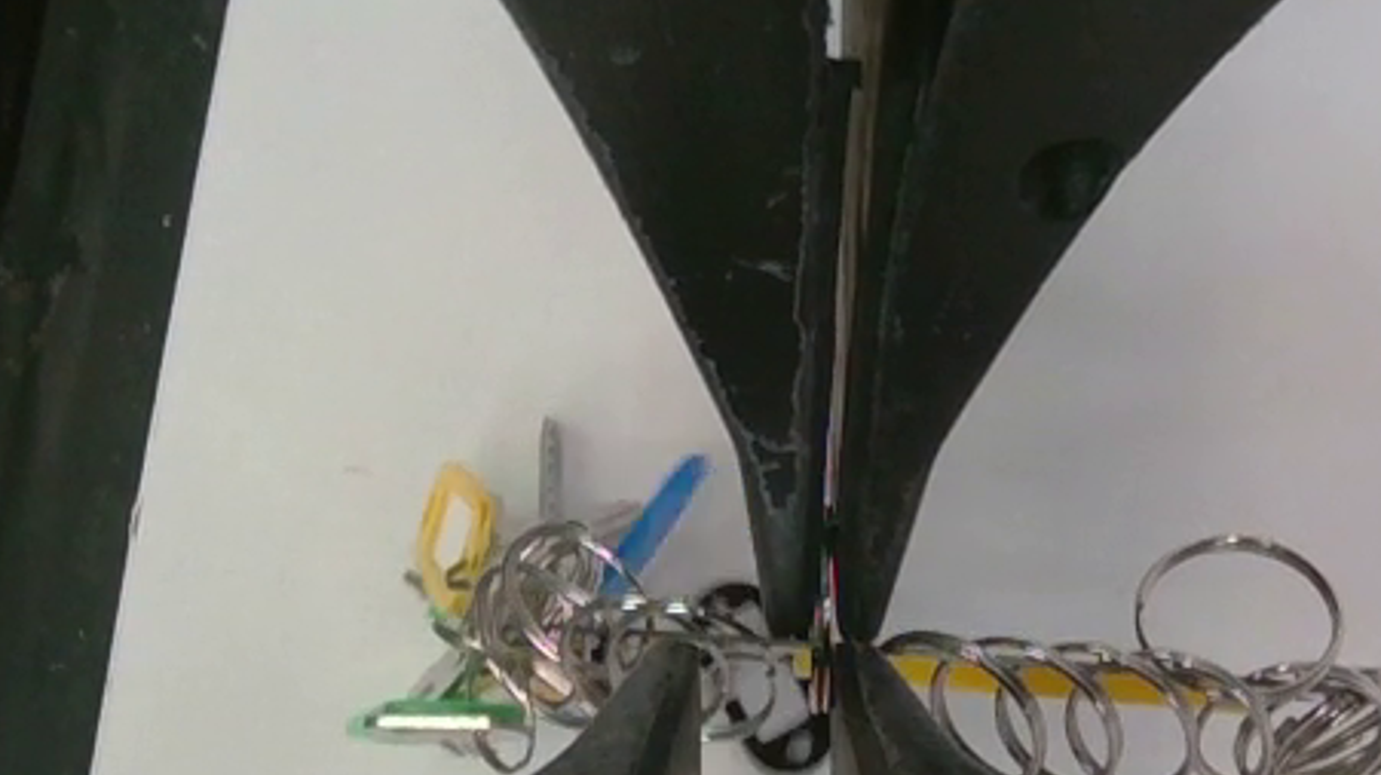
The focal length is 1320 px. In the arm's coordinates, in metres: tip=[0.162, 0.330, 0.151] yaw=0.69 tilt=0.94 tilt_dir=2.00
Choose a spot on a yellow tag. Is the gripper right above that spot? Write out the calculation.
Yellow tag: at (454, 543)
Where the gripper would land: (544, 603)
Error right in the image: about -0.019 m
Error up in the image: about 0.013 m
Image right, in the arm's axes = (cos(yaw), sin(yaw)) = (cos(0.69), sin(0.69)) = (0.771, 0.637)
Image up, in the arm's axes = (-sin(yaw), cos(yaw)) = (-0.637, 0.771)
Move = error right * image right + error up * image up = -0.019 * (0.771, 0.637) + 0.013 * (-0.637, 0.771) = (-0.023, -0.002) m
Goal = tip + move = (0.162, 0.330) + (-0.023, -0.002) = (0.139, 0.328) m
Distance to move = sqrt((-0.023)^2 + (-0.002)^2) = 0.023 m
Lined up (within 0.02 m)? 0.023 >= 0.02, so no
